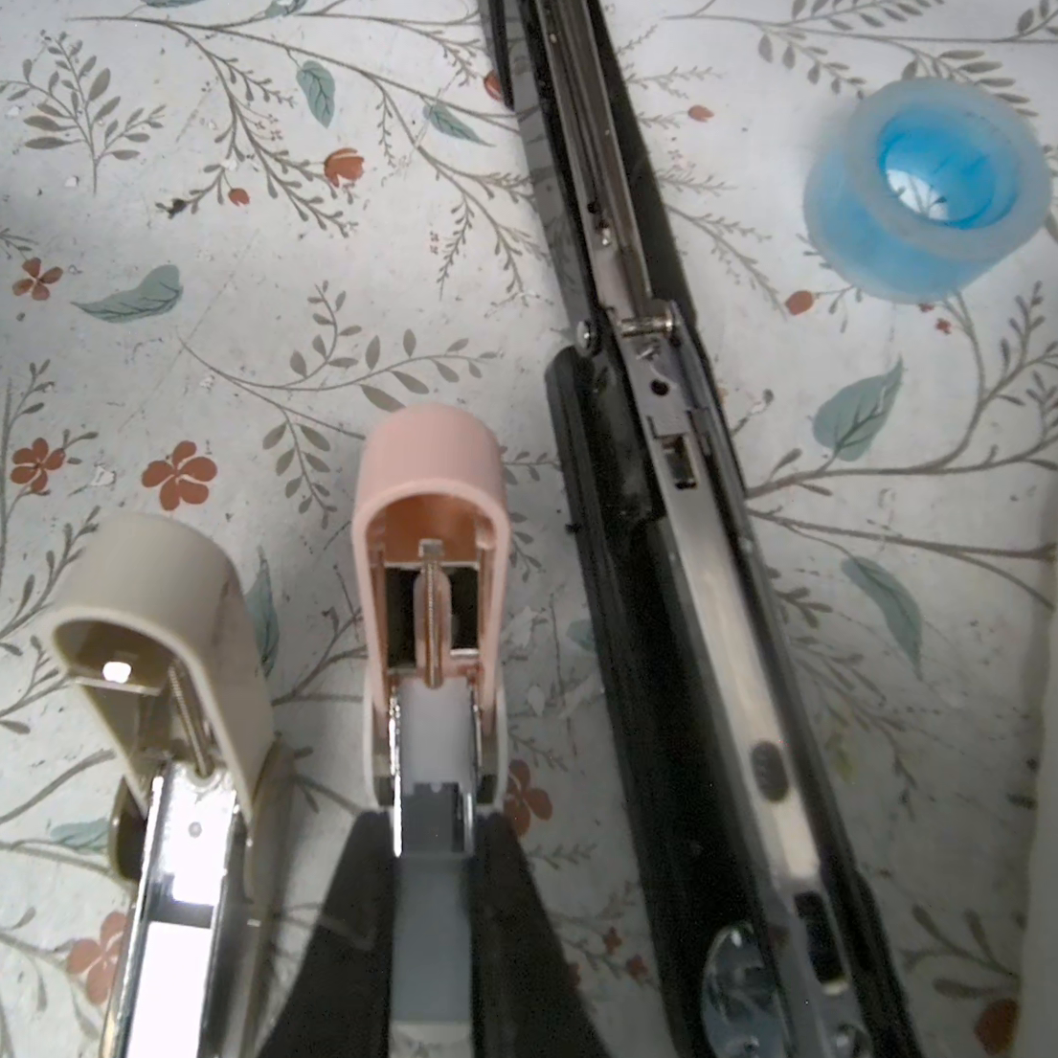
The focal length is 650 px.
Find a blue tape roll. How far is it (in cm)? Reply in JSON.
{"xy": [893, 244], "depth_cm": 15.8}
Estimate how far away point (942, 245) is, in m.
0.155
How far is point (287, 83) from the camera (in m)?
0.192
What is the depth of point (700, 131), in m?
0.187
